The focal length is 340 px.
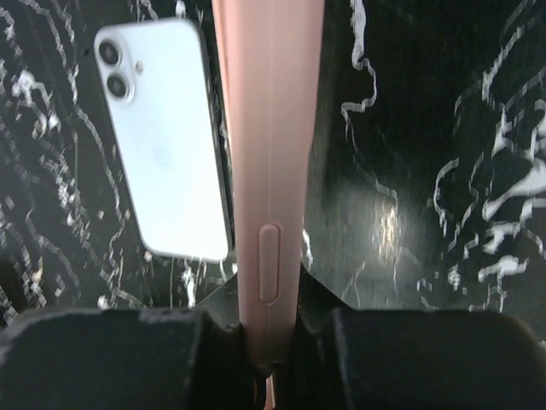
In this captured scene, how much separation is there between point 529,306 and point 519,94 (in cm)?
11.3

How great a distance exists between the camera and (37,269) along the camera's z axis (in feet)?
1.04

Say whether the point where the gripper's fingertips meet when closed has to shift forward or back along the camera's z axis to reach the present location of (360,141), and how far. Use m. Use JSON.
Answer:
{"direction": "forward", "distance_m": 0.024}

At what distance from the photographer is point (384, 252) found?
194 mm

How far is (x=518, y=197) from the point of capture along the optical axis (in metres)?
0.16

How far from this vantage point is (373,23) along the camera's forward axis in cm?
15.1

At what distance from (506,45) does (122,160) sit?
0.739ft

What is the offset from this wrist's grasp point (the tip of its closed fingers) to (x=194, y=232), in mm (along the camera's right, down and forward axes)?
(-54, -3, 77)

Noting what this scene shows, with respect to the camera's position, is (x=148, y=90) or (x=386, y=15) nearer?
(x=386, y=15)

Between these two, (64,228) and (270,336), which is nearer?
(270,336)

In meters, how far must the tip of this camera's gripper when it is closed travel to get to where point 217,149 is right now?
0.08

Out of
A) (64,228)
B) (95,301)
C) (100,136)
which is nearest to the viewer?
(100,136)

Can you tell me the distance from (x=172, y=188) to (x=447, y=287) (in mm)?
177

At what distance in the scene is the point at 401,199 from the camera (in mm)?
179

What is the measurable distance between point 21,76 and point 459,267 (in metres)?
0.31

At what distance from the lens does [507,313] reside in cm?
18.5

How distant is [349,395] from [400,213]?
165 mm

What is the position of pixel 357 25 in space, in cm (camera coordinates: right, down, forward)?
(3.7, -8.4, 15.3)

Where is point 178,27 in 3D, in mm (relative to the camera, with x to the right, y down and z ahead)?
(-51, -94, 172)

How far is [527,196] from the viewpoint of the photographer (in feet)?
0.52

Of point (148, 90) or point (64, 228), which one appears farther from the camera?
point (64, 228)

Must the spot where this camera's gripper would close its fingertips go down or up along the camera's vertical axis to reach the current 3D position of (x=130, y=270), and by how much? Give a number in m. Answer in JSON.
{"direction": "down", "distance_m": 0.032}

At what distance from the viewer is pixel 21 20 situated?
210mm

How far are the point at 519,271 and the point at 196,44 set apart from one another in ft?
0.68

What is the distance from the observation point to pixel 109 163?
23.5 centimetres

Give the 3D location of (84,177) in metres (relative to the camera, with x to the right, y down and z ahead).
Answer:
(-0.144, -0.024, 0.249)

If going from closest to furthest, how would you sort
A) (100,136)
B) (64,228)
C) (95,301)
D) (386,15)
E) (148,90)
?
(386,15)
(148,90)
(100,136)
(64,228)
(95,301)
